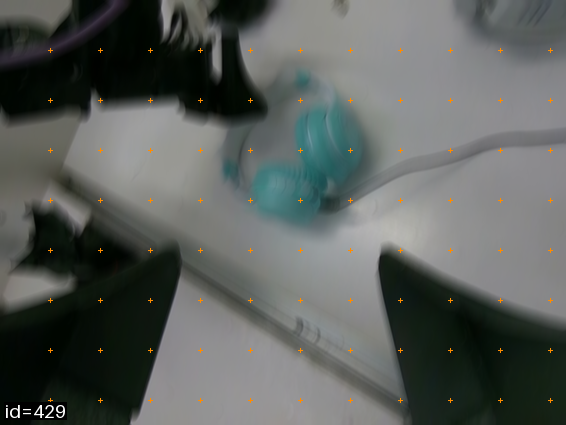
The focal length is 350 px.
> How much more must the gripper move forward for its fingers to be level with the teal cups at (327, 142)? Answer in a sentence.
The axial distance from the jaws to the teal cups at (327, 142) is 19.8 centimetres.
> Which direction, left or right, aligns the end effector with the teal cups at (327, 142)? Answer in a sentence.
To center on the teal cups at (327, 142), the arm must translate right.
